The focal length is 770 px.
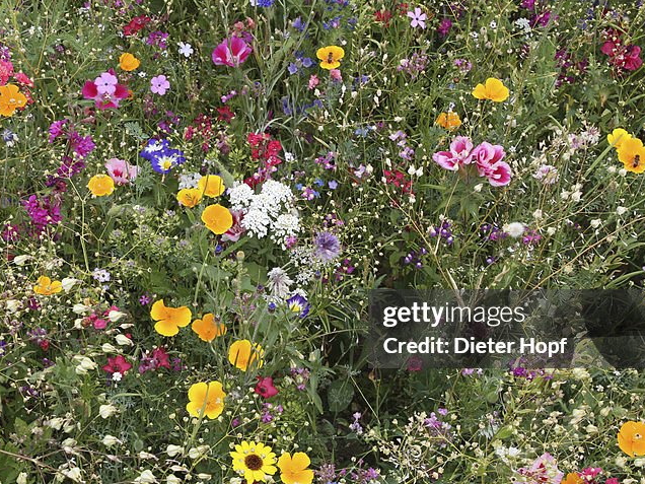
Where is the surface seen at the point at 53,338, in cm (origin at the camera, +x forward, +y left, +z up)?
(205, 73, -26)

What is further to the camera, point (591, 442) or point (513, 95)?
point (513, 95)

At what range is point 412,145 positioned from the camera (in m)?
2.60

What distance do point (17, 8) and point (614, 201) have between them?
84.4 inches

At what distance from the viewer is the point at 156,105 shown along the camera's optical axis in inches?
103

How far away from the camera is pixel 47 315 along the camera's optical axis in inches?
79.2

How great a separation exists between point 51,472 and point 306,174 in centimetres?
120

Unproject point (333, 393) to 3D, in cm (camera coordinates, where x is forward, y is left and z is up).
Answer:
(219, -3, -42)

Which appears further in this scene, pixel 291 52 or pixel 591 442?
pixel 291 52

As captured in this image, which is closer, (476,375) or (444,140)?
(476,375)

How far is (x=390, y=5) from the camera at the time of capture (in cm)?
290

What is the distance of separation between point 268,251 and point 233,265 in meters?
0.24

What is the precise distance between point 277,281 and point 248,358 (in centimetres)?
29

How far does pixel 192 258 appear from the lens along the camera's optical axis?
2.08m

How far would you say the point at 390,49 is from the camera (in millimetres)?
2783

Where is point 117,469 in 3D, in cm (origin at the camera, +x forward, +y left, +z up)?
(187, 50, -55)

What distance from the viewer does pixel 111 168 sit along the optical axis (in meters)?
2.31

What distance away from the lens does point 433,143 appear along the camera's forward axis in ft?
8.00

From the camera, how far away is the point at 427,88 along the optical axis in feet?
9.09

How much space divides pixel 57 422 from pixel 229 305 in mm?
531

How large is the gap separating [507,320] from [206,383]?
32.1 inches
